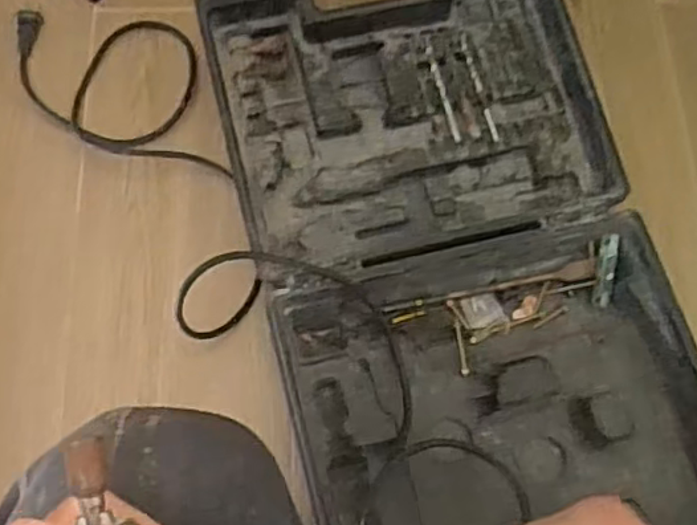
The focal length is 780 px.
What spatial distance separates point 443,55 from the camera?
30.65 inches

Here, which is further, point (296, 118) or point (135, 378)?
point (296, 118)

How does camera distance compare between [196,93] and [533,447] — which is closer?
[533,447]

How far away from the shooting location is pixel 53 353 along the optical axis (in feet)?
2.292

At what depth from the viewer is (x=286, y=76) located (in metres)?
0.772

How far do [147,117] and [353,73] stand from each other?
211mm

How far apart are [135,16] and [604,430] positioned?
620 mm

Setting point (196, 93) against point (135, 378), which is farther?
point (196, 93)

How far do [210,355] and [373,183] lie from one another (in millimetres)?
219

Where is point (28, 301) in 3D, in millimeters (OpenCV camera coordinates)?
(-297, 36, 714)

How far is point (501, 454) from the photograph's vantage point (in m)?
0.673

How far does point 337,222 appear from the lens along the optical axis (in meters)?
0.717

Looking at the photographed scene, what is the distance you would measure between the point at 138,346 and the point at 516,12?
1.631 ft

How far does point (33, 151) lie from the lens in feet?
2.514

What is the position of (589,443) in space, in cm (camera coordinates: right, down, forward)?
(20.2, 15.2, 66.2)

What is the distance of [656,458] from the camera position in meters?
0.674

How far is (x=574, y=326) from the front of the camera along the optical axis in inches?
27.80

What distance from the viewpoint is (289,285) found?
0.664m

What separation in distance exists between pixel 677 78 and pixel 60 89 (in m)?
0.635

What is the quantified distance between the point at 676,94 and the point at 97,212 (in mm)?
594

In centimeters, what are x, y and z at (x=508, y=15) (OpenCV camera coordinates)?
(16.2, -25.0, 79.7)
